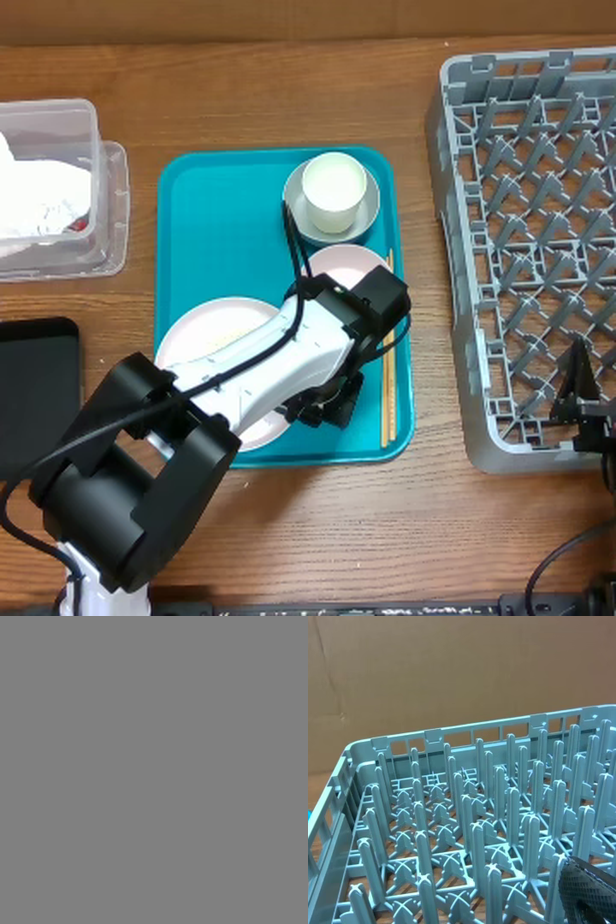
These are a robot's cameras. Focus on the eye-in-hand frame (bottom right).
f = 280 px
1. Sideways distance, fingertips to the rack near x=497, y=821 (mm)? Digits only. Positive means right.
98
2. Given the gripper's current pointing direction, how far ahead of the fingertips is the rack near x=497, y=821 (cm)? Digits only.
25.1
